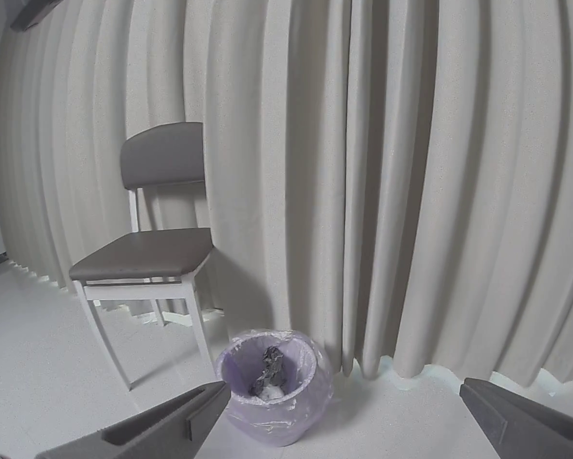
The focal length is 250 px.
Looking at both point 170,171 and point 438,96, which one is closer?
point 438,96

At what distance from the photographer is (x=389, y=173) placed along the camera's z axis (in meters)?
0.504

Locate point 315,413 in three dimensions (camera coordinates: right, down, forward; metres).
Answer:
(0.046, 0.398, 0.456)

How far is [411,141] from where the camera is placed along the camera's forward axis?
488 millimetres

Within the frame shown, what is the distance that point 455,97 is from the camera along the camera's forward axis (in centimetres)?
42.9

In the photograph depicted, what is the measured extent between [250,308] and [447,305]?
0.619m

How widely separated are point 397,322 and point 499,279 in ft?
1.061

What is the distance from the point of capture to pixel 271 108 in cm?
60.8

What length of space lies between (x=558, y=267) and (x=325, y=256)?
600 mm

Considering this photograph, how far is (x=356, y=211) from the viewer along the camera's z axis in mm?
537

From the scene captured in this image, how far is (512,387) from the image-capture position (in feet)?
1.628

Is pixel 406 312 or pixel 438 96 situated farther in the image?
pixel 406 312

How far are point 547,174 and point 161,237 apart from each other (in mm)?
1051

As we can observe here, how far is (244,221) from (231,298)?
26.2 cm

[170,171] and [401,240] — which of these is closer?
[401,240]

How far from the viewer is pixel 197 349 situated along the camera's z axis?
893mm

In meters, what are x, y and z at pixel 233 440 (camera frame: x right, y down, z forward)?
(-0.168, 0.542, 0.529)

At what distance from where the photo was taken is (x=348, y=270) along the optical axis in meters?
0.576

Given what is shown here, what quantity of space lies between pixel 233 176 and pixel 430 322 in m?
0.682

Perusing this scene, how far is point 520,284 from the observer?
0.427 meters

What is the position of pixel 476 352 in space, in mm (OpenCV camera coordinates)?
(536, 349, 527)
